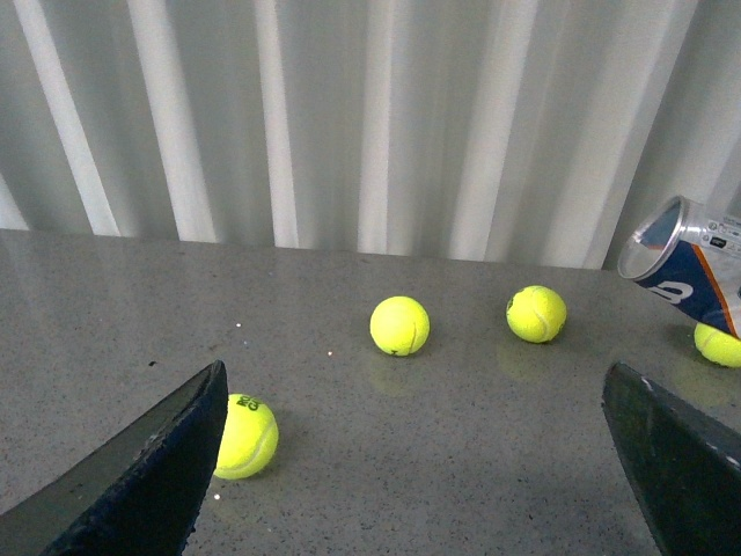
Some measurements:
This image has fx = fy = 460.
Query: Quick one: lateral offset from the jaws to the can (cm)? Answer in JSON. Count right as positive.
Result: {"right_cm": 21.8}
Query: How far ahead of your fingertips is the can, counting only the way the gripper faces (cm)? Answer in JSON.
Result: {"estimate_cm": 21.9}
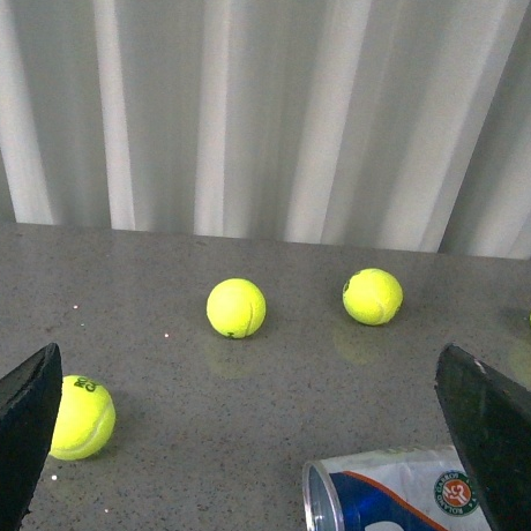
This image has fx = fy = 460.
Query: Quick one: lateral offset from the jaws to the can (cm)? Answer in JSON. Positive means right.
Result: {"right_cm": 12.1}
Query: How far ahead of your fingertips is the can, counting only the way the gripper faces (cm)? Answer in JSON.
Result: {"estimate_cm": 9.5}
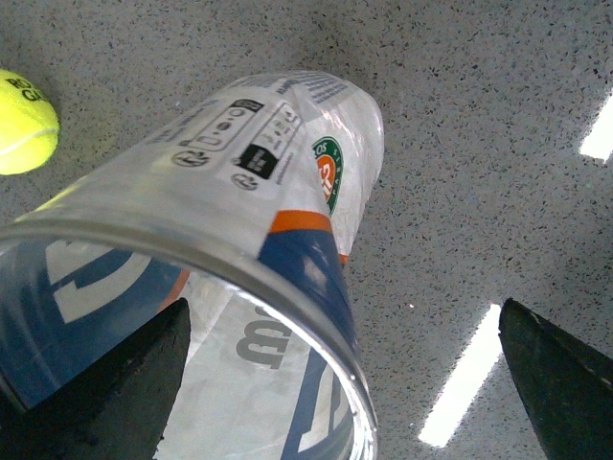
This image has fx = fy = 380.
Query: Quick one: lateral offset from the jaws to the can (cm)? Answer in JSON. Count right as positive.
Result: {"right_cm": -2.3}
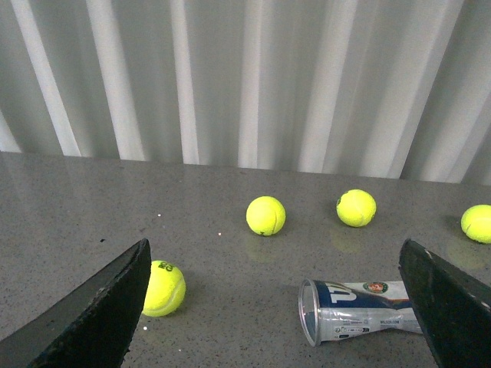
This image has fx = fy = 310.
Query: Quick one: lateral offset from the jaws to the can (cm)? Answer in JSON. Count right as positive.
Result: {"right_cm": 9.2}
